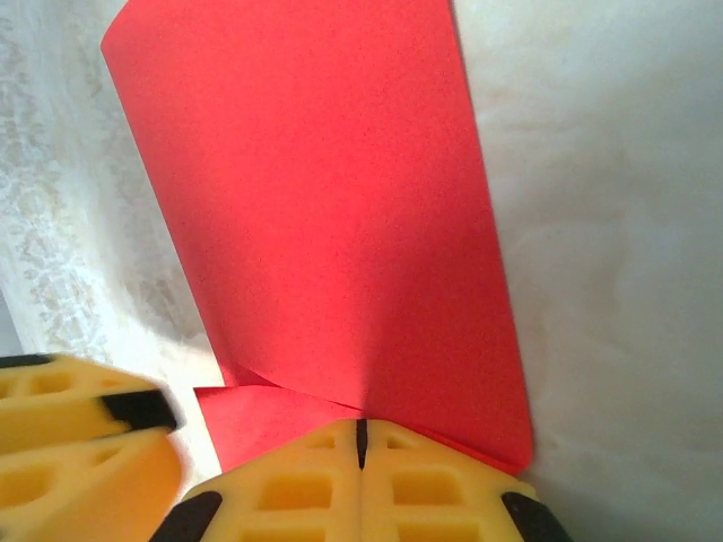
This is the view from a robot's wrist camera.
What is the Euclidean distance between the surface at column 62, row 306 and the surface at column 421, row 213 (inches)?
That's roughly 12 in.
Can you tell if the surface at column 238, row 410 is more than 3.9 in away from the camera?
yes
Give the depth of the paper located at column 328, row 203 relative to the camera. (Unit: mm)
82 mm from the camera.
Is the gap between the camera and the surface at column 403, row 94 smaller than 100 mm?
yes
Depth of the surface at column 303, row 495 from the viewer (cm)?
Approximately 7 cm.
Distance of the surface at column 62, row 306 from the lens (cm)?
I'd say 29 cm.
